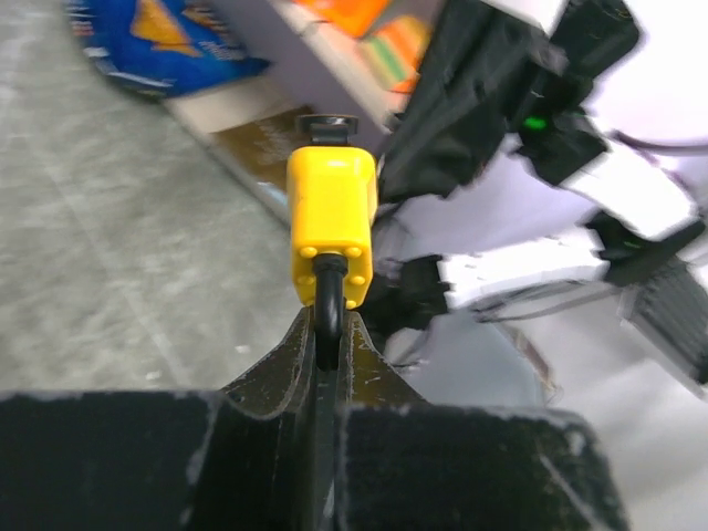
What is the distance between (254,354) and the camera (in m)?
0.503

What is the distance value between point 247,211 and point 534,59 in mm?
444

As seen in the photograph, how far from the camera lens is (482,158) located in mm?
278

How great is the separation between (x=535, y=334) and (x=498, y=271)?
618 mm

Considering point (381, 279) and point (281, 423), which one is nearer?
point (281, 423)

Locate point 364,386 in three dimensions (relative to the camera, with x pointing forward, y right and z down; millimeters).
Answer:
(84, 2, 23)

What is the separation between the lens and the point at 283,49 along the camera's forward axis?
0.735m

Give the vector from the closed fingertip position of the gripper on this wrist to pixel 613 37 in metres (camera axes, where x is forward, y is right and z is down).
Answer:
(0.135, 0.179, -0.171)

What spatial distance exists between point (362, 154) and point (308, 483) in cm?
9.2

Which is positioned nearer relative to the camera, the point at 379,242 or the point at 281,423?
the point at 281,423

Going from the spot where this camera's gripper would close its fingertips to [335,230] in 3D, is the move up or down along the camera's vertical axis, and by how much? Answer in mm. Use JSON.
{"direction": "up", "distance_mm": 28}

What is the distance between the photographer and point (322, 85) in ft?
2.545

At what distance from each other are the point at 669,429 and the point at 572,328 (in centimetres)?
47.0

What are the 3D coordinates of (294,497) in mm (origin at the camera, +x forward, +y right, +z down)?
(67, -9, 36)

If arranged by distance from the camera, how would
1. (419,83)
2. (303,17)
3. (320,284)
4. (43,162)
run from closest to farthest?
1. (320,284)
2. (419,83)
3. (43,162)
4. (303,17)

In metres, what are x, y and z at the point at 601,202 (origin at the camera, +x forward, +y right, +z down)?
(0.437, 0.253, -0.066)

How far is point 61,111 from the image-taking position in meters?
0.476

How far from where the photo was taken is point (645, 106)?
25.94 inches

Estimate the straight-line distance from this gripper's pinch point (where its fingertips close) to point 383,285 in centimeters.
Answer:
50.3

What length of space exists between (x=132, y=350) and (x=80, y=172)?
204 millimetres

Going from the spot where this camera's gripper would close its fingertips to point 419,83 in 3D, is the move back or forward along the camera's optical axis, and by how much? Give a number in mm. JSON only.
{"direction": "forward", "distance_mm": 99}

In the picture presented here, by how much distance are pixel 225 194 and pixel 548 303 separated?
675mm

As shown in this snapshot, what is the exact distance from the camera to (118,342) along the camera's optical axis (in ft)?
1.326

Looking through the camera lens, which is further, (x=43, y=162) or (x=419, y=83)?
(x=43, y=162)

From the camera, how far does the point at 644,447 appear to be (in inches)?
49.04

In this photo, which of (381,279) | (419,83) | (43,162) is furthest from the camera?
(381,279)

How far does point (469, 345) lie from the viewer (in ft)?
2.841
